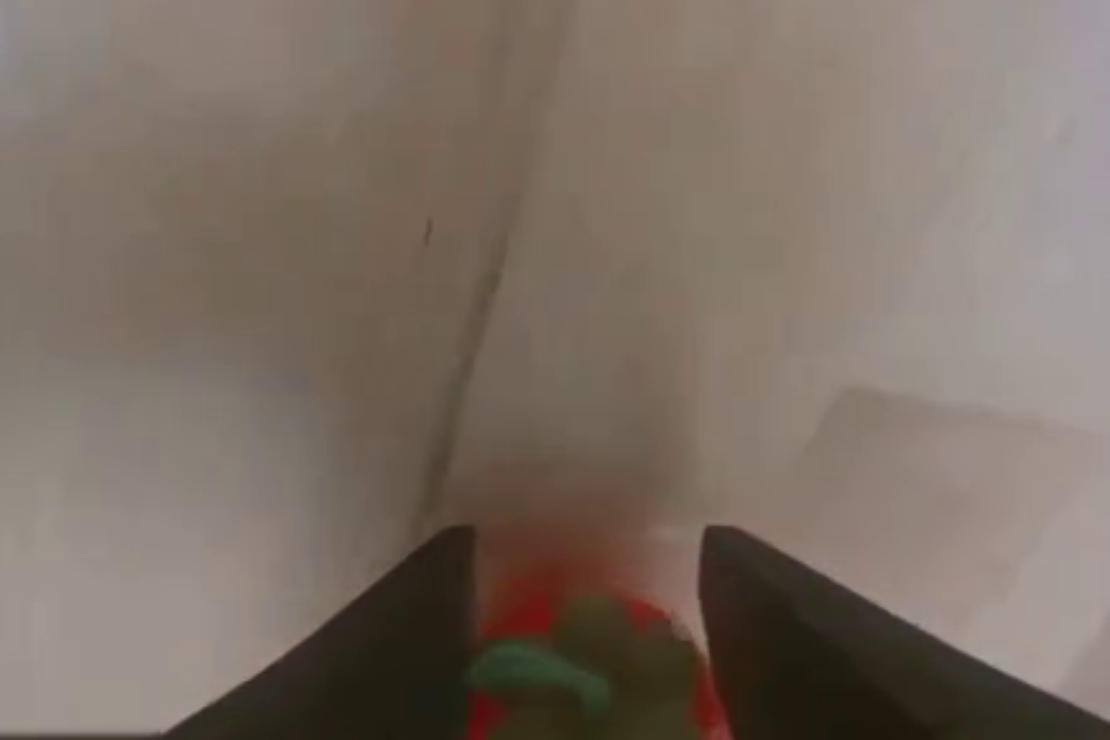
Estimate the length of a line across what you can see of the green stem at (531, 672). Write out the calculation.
Real size ≈ 1.6 cm
Edge pixels: (476, 659), (610, 691)
Size in the image = √((610 − 476)² + (691 − 659)²) = 138 px
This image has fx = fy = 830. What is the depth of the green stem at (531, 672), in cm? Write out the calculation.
Distance = focal length × real size ÷ size in the image = 830 × 1.6 ÷ 138 = 9.6 cm
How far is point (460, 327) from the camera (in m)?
0.099
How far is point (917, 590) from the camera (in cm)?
13.9
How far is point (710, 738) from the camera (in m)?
0.095
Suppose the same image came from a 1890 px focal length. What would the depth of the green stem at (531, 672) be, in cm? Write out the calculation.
Distance = focal length × real size ÷ size in the image = 1890 × 1.6 ÷ 138 = 21.9 cm
